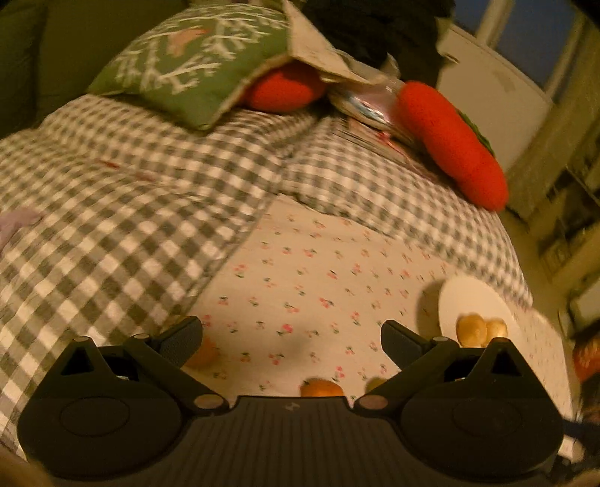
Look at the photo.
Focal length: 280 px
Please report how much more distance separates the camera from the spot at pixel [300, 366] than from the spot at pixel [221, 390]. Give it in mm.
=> 39
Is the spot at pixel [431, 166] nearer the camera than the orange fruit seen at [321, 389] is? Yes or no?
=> no
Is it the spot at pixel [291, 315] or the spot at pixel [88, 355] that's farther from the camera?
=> spot at pixel [291, 315]
